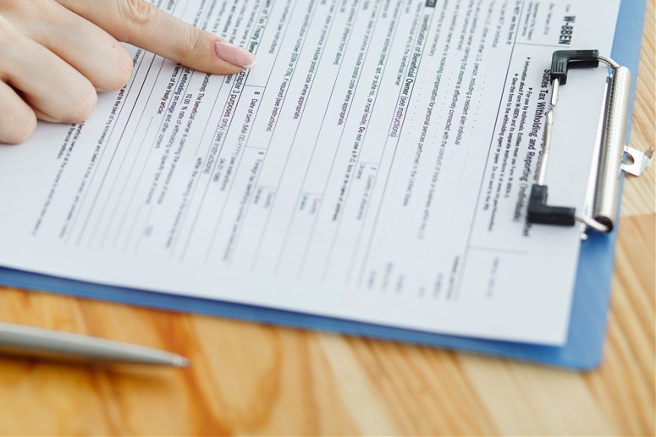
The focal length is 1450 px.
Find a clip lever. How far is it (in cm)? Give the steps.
Position in the image: (605, 148)
Edges: (575, 224), (597, 51)
Apparent size = sqrt((597 - 575)**2 + (224 - 51)**2) = 174 px
Physical size ~ 5.9 cm
Depth = focal length * physical size / apparent size = 1450 * 5.9 / 174 = 49.2 cm
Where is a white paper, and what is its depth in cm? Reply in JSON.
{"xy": [243, 155], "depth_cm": 50.7}
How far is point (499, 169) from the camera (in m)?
0.493
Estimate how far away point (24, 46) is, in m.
0.521
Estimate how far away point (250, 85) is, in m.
0.533
